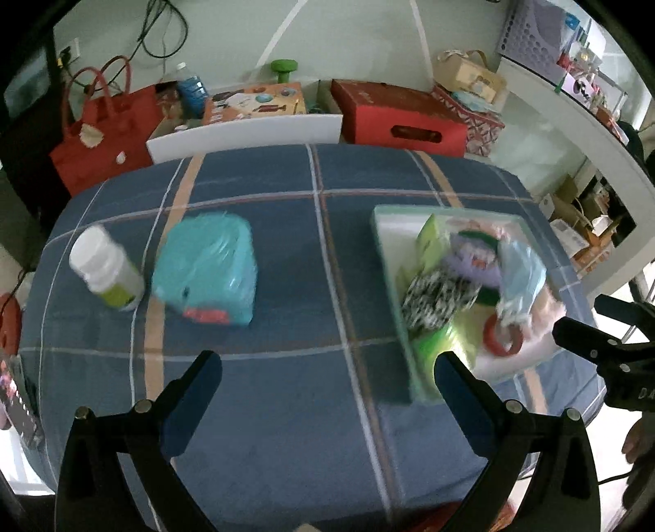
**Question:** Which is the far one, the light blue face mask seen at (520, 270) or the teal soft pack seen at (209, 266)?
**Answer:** The light blue face mask.

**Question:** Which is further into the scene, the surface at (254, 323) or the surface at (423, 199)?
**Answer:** The surface at (423, 199).

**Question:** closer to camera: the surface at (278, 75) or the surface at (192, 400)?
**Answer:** The surface at (192, 400).

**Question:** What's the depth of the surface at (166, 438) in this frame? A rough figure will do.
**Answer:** 2 inches.

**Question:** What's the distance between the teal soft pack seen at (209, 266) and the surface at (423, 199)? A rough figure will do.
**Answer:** 13 inches.

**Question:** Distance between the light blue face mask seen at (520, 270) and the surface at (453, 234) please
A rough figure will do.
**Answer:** 4 inches.

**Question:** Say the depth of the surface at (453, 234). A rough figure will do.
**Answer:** 10 inches.

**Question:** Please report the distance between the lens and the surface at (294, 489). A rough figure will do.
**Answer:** 6 inches.

